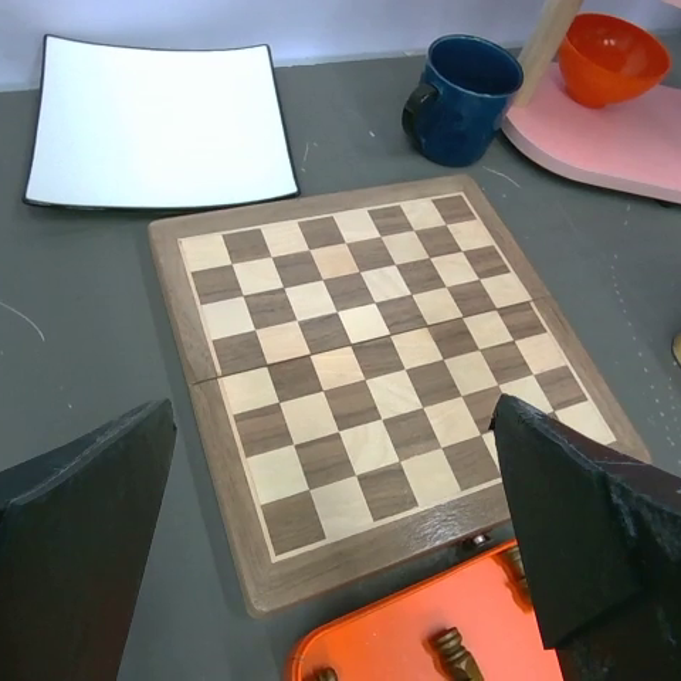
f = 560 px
The fingertips would draw even with the board near (356, 327) after a forward move of 18.3 cm.
The straight-line distance between the gripper tips and the orange tray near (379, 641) is 22.7 cm.
The horizontal offset in the image from the tool tip to the board near (356, 327) is 1.8 cm right.
